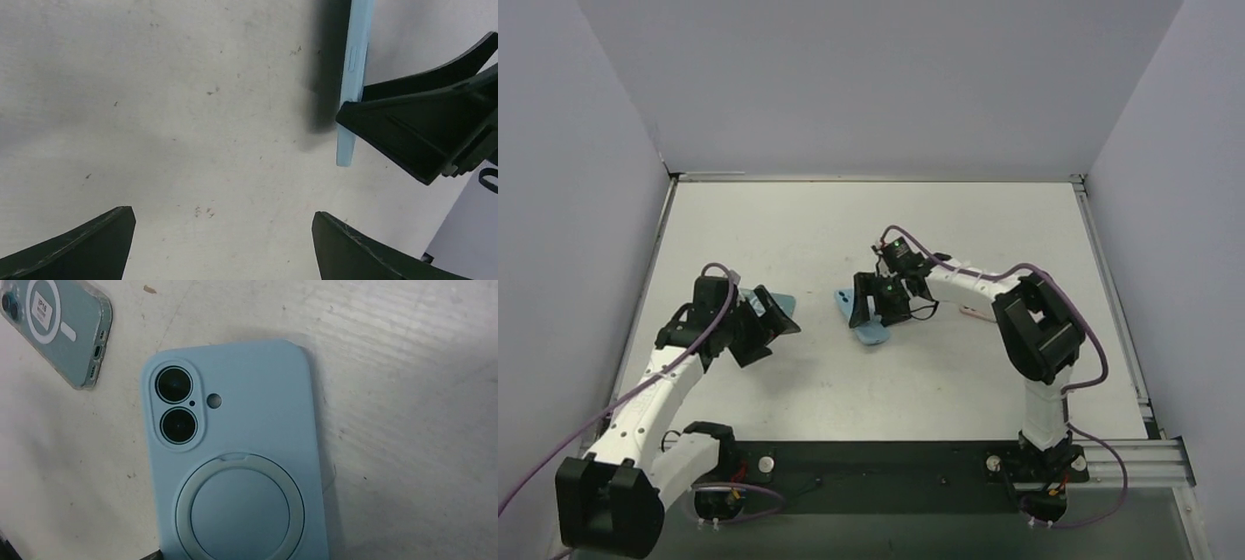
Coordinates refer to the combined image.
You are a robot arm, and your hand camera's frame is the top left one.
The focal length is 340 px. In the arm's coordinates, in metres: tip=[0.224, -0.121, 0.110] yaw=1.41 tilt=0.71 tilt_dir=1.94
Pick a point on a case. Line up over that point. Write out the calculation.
Case: pixel (354, 62)
Going straight down, the gripper lands at: (137, 139)
Error right in the picture ≈ 0.149 m
Error up in the picture ≈ 0.038 m
Picture right, in the arm's axes = (cos(yaw), sin(yaw)) = (cos(1.41), sin(1.41)) = (0.160, 0.987)
Picture up, in the arm's axes = (-sin(yaw), cos(yaw)) = (-0.987, 0.160)
Move = error right × picture right + error up × picture up = 0.149 × (0.160, 0.987) + 0.038 × (-0.987, 0.160) = (-0.014, 0.153) m
Target = tip + move = (0.224, -0.121) + (-0.014, 0.153) = (0.210, 0.032) m
Distance to move = √((-0.014)² + 0.153²) = 0.154 m
Already lined up (within 0.02 m)? 0.154 ≥ 0.02, so no
